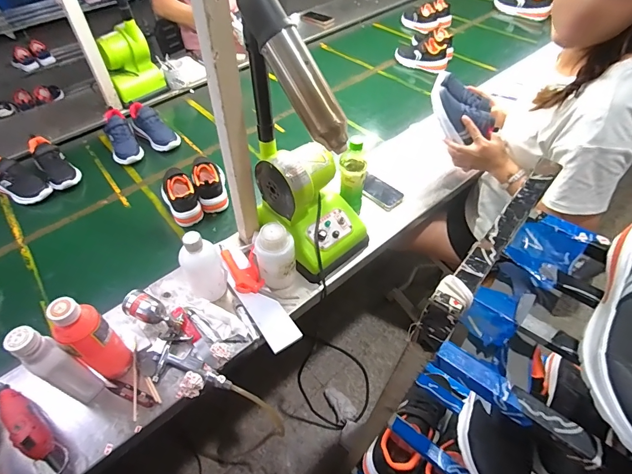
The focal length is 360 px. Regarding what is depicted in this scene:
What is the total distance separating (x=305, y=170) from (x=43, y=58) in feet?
6.09

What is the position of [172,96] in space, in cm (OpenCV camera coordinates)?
(-56.4, -54.4, 136.4)

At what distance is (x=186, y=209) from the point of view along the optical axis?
921 millimetres

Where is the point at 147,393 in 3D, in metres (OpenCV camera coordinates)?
(-0.310, 0.286, 0.621)

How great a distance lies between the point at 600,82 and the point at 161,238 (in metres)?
1.02

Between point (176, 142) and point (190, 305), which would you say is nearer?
point (190, 305)

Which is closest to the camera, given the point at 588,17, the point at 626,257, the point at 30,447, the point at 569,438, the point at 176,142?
the point at 569,438

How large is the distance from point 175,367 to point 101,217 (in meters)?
0.54

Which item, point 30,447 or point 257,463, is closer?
point 30,447

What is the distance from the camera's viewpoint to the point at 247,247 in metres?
0.84

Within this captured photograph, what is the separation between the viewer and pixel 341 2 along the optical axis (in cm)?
208.9

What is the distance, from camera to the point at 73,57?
1.86 m

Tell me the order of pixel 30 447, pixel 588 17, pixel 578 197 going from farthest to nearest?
pixel 578 197 > pixel 588 17 > pixel 30 447

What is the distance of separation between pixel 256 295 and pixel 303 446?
787 millimetres

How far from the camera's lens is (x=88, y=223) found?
37.19 inches

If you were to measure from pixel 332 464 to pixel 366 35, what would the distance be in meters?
1.88

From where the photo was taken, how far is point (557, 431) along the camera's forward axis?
30.2cm

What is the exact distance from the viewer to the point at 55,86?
1.85 meters

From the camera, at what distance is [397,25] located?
1.89m

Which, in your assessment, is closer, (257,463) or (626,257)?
(626,257)

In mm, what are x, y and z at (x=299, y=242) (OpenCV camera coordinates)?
(-40, 14, 780)

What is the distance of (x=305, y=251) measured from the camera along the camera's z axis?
776mm

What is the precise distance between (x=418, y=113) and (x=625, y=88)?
79.2cm
